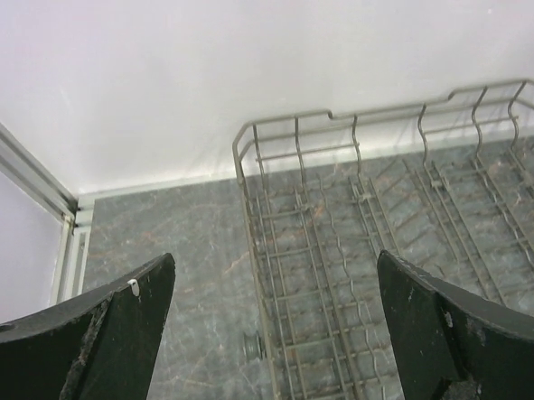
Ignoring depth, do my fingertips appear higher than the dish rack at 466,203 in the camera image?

No.

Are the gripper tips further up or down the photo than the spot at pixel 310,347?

The gripper tips are further up in the photo.

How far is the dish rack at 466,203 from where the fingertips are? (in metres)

From the end effector fingertips to the dish rack at 466,203 it is 0.442 m.

